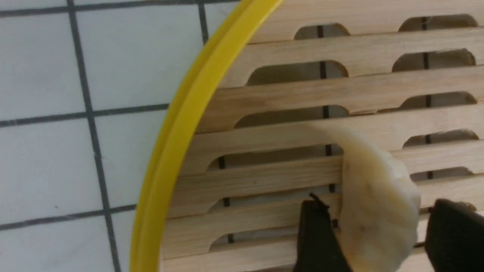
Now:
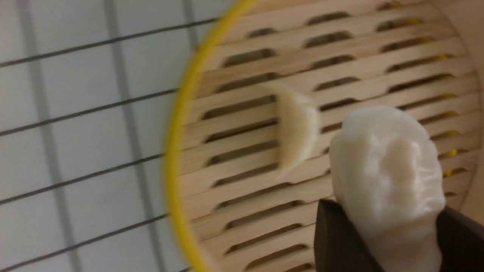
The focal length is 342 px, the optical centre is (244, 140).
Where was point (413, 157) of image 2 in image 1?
out of view
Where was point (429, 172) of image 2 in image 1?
out of view
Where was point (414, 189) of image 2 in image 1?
out of view
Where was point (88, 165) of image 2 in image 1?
[29, 204]
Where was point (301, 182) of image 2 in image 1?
out of view
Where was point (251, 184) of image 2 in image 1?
out of view
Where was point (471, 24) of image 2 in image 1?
out of view
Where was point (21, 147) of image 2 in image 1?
out of view
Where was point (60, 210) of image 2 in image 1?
out of view
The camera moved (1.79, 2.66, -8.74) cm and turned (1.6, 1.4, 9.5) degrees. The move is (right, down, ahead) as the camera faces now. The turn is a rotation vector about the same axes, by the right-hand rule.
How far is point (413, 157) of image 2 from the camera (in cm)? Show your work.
In image 1: out of view, so can't triangulate
Depth by eye ≈ 9.4 cm
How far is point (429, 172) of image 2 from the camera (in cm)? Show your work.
In image 1: out of view, so can't triangulate
Depth by eye ≈ 9.6 cm
